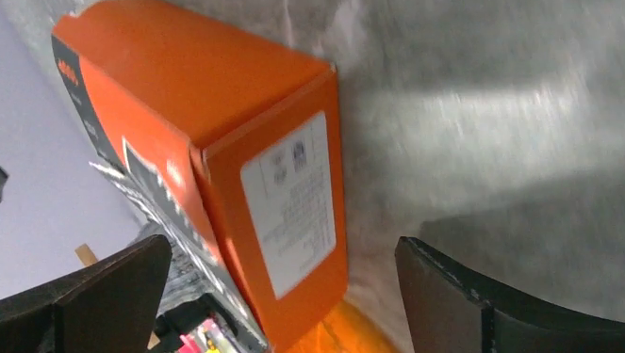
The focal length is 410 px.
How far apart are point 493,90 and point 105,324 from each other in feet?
0.357

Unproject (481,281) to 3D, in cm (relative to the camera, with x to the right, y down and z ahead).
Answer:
(4.0, 2.5, 9.7)

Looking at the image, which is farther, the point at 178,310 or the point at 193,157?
the point at 178,310

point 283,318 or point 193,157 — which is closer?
point 193,157

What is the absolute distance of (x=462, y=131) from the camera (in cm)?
11.1

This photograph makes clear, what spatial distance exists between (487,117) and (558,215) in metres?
0.030

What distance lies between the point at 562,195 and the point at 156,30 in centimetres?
15.4

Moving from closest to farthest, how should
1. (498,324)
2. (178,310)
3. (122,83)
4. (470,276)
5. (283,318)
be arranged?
(498,324), (470,276), (122,83), (283,318), (178,310)

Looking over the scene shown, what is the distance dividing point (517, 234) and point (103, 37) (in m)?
0.170

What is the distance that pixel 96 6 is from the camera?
194 millimetres

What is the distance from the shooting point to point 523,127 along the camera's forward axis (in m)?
0.098

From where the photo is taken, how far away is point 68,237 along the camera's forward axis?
2.627ft

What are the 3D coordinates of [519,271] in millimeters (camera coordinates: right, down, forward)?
(62, 29, 123)

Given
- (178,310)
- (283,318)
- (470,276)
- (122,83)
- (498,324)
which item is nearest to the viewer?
(498,324)

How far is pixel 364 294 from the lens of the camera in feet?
0.701

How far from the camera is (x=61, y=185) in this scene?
2.517ft

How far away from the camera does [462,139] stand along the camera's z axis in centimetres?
11.3

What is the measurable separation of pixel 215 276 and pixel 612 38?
14.8 cm

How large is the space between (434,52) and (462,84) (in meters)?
0.011

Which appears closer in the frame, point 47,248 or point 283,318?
point 283,318

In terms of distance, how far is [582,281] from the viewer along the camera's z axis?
109mm

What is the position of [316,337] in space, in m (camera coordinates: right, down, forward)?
(0.002, 0.090, 0.226)

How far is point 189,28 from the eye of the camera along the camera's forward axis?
0.165 meters
